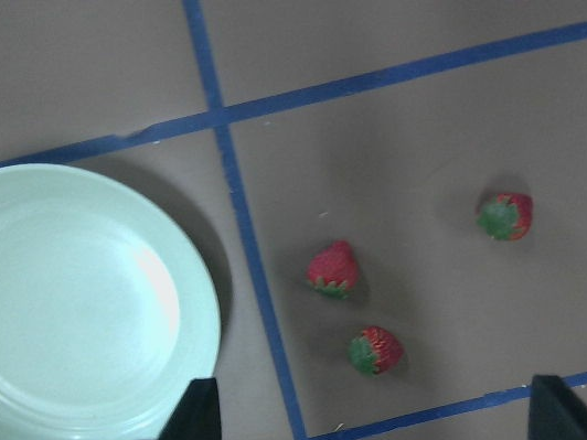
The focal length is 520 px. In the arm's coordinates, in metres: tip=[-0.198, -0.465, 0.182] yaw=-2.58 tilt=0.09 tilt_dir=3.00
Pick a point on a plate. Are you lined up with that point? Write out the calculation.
Plate: at (98, 317)
Spot straight below the gripper: (342, 254)
Gap right in the picture ≈ -0.159 m
Gap up in the picture ≈ -0.041 m
Picture right, in the arm's axes = (cos(yaw), sin(yaw)) = (cos(-2.58), sin(-2.58)) = (-0.846, -0.533)
Picture up, in the arm's axes = (-sin(yaw), cos(yaw)) = (0.533, -0.846)
Move = gap right * picture right + gap up * picture up = -0.159 * (-0.846, -0.533) + (-0.041) * (0.533, -0.846) = (0.113, 0.119) m
Goal = tip + move = (-0.198, -0.465) + (0.113, 0.119) = (-0.085, -0.346) m
Length of the move = sqrt(0.113^2 + 0.119^2) = 0.164 m
Lined up (within 0.02 m)? 0.164 >= 0.02, so no
